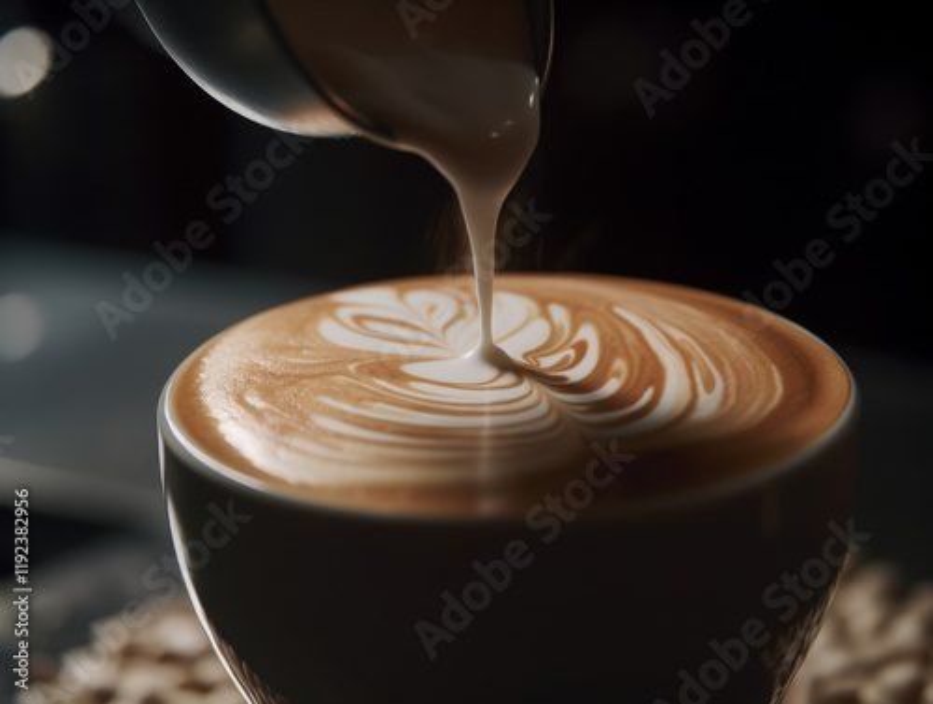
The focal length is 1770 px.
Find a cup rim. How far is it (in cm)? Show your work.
Location: (588, 514)
Edges: (163, 475), (857, 419)
Size in the image = sqrt((857 - 163)^2 + (475 - 419)^2) = 696 px
Physical size: about 9.7 cm
Distance from the camera = focal length * physical size / size in the image = 1770 * 9.7 / 696 = 24.7 cm
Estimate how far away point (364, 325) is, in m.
0.301
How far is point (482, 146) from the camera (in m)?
0.276
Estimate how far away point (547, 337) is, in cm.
29.7
